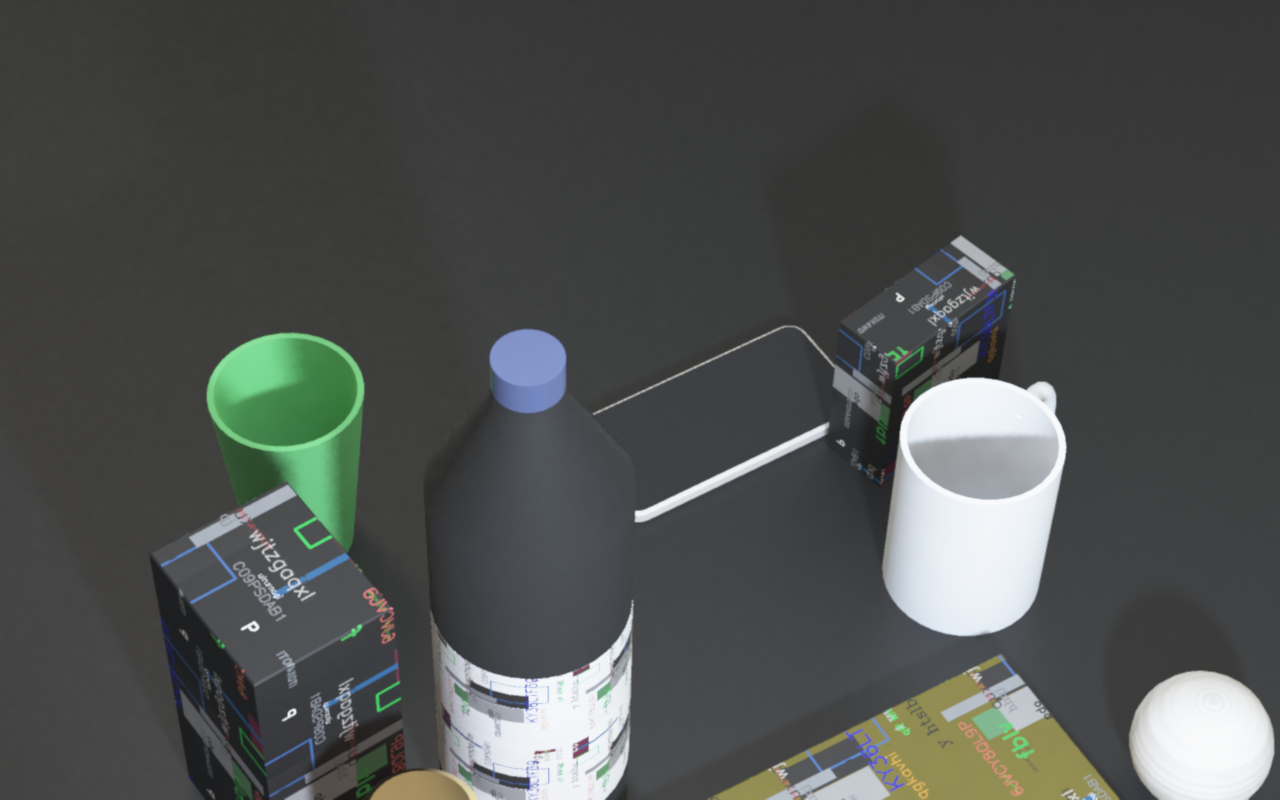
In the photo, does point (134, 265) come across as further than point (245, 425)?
Yes

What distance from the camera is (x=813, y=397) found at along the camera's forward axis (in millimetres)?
1533

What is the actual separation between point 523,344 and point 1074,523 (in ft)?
1.46

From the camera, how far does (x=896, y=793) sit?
1359mm

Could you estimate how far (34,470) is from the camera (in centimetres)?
150.2

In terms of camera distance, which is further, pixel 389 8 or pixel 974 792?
pixel 389 8

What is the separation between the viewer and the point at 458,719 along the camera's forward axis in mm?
1280

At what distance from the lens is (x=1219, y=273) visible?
1609 millimetres

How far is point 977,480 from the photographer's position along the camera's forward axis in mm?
1471

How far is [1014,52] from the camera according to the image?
1723mm

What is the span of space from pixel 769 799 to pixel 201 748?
26.3cm

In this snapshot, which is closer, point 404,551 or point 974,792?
point 974,792

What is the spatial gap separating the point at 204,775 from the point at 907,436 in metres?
0.37

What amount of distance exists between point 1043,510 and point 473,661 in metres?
0.31

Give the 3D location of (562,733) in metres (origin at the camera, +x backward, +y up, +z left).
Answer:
(-1.268, -0.145, 0.034)

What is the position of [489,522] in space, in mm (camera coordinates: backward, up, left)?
(-1170, -49, 61)

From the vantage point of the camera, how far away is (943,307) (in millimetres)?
1455
